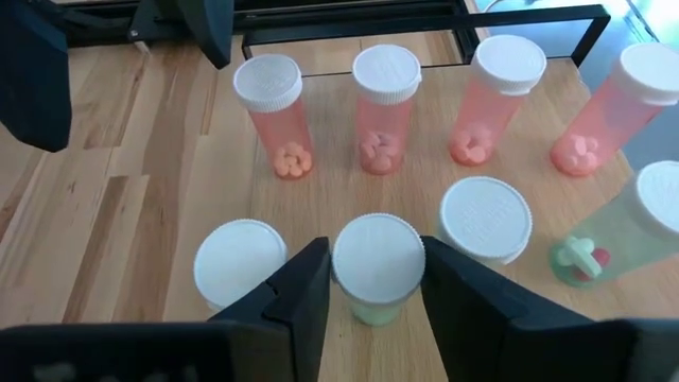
A hand sweeping in sideways from the right side of the frame would come level with which one first, the bottle at pixel (510, 59) or the white cap at pixel (385, 69)?
Answer: The bottle.
From the camera's perspective, is 'to the right of the white cap at pixel (385, 69)' a wrong description of where the bottle at pixel (510, 59) is?
Answer: No.
